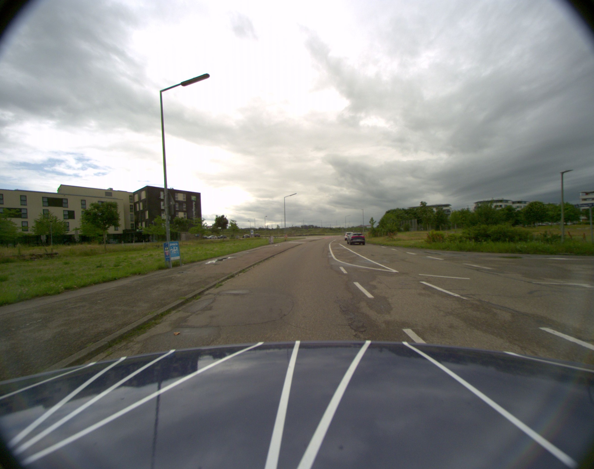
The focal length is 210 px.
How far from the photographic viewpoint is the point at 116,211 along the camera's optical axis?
22.2 m

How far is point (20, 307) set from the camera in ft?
16.2

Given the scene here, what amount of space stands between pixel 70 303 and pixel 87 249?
25.3 meters

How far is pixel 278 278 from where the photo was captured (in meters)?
7.86

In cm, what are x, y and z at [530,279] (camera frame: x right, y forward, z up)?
(769, 691, -143)

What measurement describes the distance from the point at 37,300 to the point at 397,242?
27482 mm

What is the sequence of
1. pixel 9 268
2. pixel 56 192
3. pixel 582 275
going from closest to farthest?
pixel 582 275
pixel 9 268
pixel 56 192

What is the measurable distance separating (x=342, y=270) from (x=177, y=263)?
8189 mm

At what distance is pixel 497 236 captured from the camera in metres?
16.0

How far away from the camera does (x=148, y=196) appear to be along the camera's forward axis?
59.3 meters

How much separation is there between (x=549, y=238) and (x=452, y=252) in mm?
6265

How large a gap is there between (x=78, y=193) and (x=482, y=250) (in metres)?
85.9

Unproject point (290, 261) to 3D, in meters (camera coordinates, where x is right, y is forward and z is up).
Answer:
(-0.50, 12.58, -1.49)

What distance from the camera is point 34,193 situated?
162 ft

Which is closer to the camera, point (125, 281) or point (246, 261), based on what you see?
point (125, 281)

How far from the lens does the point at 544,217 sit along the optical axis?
5422 centimetres

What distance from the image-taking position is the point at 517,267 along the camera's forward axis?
8964 mm

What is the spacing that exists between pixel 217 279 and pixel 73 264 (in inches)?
463

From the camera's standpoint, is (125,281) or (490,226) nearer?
(125,281)

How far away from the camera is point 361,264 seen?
36.2 ft

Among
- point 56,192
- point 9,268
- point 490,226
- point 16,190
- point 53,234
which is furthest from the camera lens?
point 56,192

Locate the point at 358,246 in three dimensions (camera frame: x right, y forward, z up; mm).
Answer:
(6566, 22619, -1094)

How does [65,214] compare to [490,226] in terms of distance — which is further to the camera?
[65,214]
